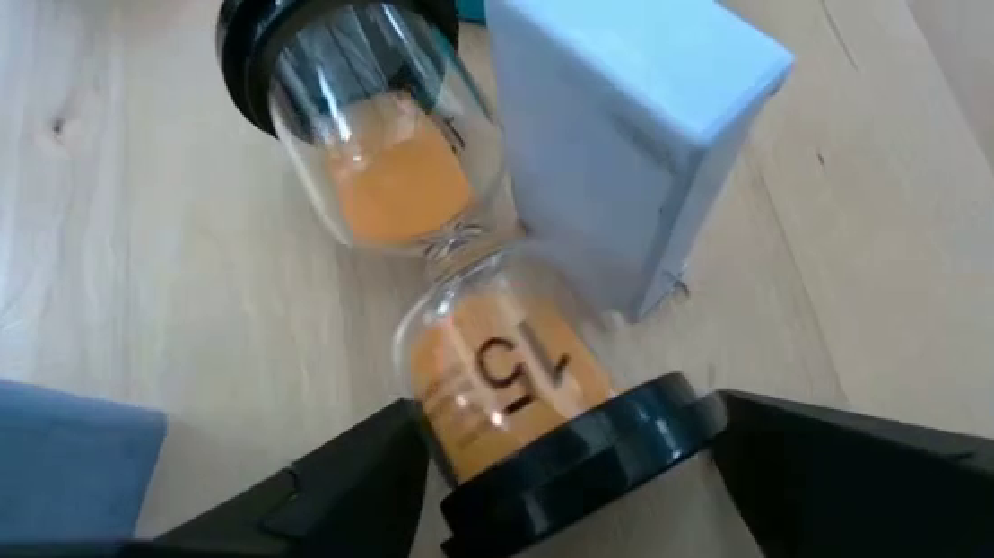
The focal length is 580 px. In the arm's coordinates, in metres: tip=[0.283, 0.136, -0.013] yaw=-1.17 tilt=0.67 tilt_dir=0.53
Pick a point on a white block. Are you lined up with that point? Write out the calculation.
White block: pixel (643, 126)
Going straight down, the gripper lands at: (580, 419)
Offset right in the image ≈ 0.008 m
Offset up in the image ≈ 0.024 m
Image right, in the arm's axes = (cos(yaw), sin(yaw)) = (cos(-1.17), sin(-1.17)) = (0.390, -0.921)
Image up, in the arm's axes = (-sin(yaw), cos(yaw)) = (0.921, 0.390)
Move = offset right × image right + offset up × image up = 0.008 × (0.390, -0.921) + 0.024 × (0.921, 0.390) = (0.025, 0.002) m
Target = tip + move = (0.283, 0.136) + (0.025, 0.002) = (0.308, 0.138) m
Length of the move = √(0.025² + 0.002²) = 0.025 m
Lined up (within 0.02 m)? 0.025 ≥ 0.02, so no
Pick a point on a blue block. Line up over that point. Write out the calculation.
Blue block: pixel (42, 467)
Going straight down, the gripper lands at: (580, 419)
Offset right in the image ≈ -0.084 m
Offset up in the image ≈ -0.010 m
Image right, in the arm's axes = (cos(yaw), sin(yaw)) = (cos(-1.17), sin(-1.17)) = (0.390, -0.921)
Image up, in the arm's axes = (-sin(yaw), cos(yaw)) = (0.921, 0.390)
Move = offset right × image right + offset up × image up = -0.084 × (0.390, -0.921) + (-0.010) × (0.921, 0.390) = (-0.042, 0.073) m
Target = tip + move = (0.283, 0.136) + (-0.042, 0.073) = (0.241, 0.209) m
Length of the move = √((-0.042)² + 0.073²) = 0.084 m
Already lined up (within 0.02 m)? 0.084 ≥ 0.02, so no
